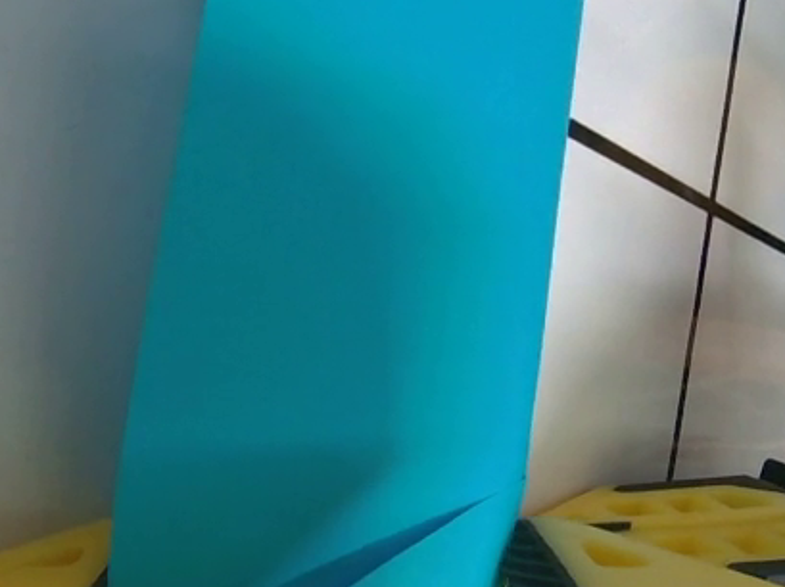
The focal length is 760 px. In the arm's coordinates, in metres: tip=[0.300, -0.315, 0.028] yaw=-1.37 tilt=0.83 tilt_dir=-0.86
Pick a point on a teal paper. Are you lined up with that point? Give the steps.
Teal paper: pixel (319, 492)
Going straight down, the gripper lands at: (337, 551)
Gap right in the picture ~ -0.003 m
Gap up in the picture ~ 0.008 m
Picture right, in the arm's axes = (cos(yaw), sin(yaw)) = (cos(-1.37), sin(-1.37)) = (0.199, -0.980)
Picture up, in the arm's axes = (-sin(yaw), cos(yaw)) = (0.980, 0.199)
Move = gap right * picture right + gap up * picture up = -0.003 * (0.199, -0.980) + 0.008 * (0.980, 0.199) = (0.007, 0.005) m
Goal = tip + move = (0.300, -0.315) + (0.007, 0.005) = (0.307, -0.310) m
Length of the move = sqrt(0.007**2 + 0.005**2) = 0.009 m
Lined up (within 0.02 m)? 0.009 < 0.02, so yes
